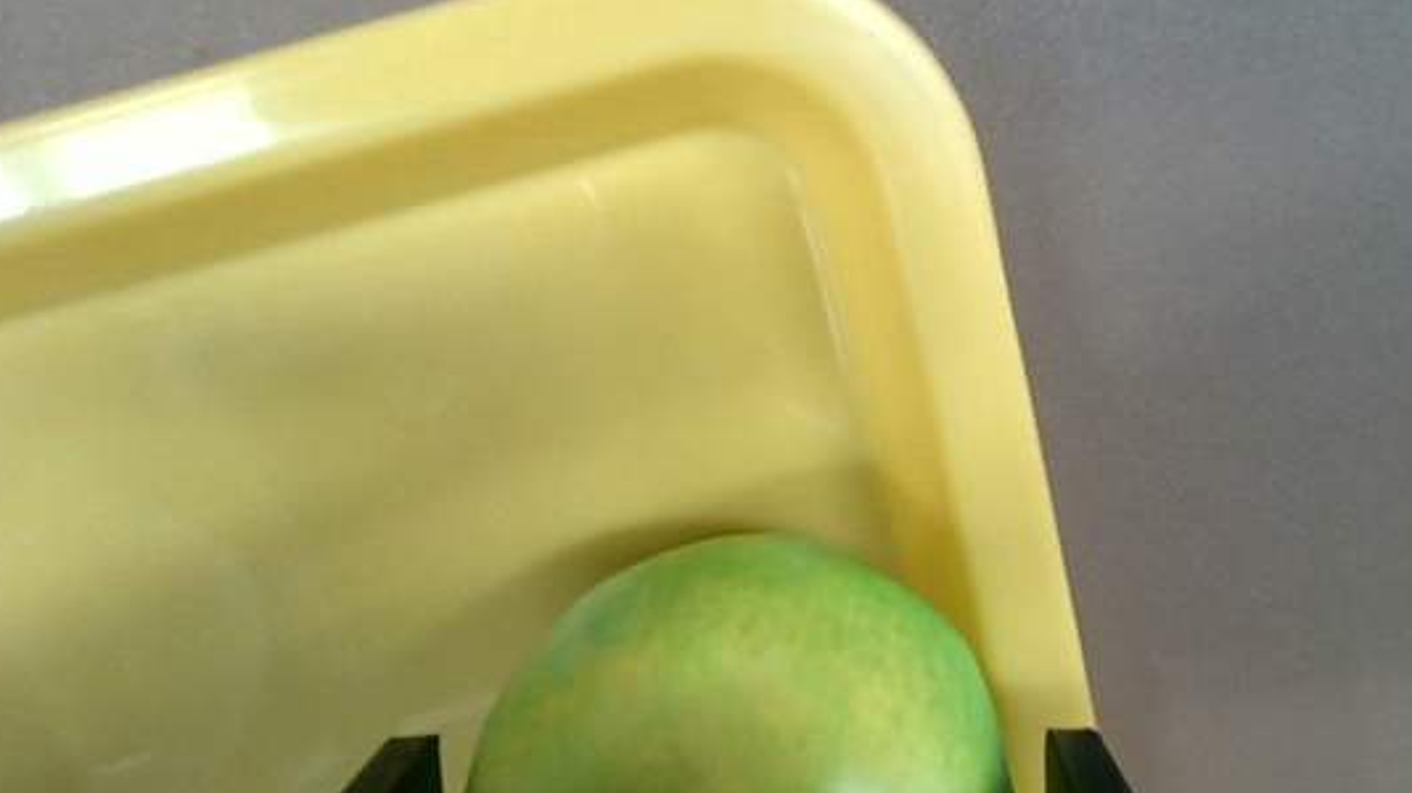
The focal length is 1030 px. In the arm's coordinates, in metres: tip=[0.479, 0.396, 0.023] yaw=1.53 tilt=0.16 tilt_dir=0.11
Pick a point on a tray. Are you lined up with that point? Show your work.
Tray: at (387, 329)
Going straight down, the gripper lands at: (744, 751)
Gap right in the image: about -0.056 m
Gap up in the image: about 0.066 m
Image right, in the arm's axes = (cos(yaw), sin(yaw)) = (cos(1.53), sin(1.53)) = (0.041, 0.999)
Image up, in the arm's axes = (-sin(yaw), cos(yaw)) = (-0.999, 0.041)
Move = gap right * image right + gap up * image up = -0.056 * (0.041, 0.999) + 0.066 * (-0.999, 0.041) = (-0.068, -0.053) m
New position = tip + move = (0.479, 0.396) + (-0.068, -0.053) = (0.411, 0.343) m
Distance to move = sqrt((-0.068)^2 + (-0.053)^2) = 0.086 m
Lined up (within 0.02 m)? 0.086 >= 0.02, so no
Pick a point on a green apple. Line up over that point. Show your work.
Green apple: at (739, 791)
Going straight down, the gripper lands at: (744, 751)
Gap right in the image: about 0.001 m
Gap up in the image: about 0.022 m, ignoring height (the point only appears below the landing spot because of the viewpoint)
Image right, in the arm's axes = (cos(yaw), sin(yaw)) = (cos(1.53), sin(1.53)) = (0.041, 0.999)
Image up, in the arm's axes = (-sin(yaw), cos(yaw)) = (-0.999, 0.041)
Move = gap right * image right + gap up * image up = 0.001 * (0.041, 0.999) + 0.022 * (-0.999, 0.041) = (-0.022, 0.002) m
New position = tip + move = (0.479, 0.396) + (-0.022, 0.002) = (0.457, 0.398) m
Distance to move = sqrt((-0.022)^2 + 0.002^2) = 0.022 m
Lined up to begin with (within 0.02 m)? 0.022 >= 0.02, so no
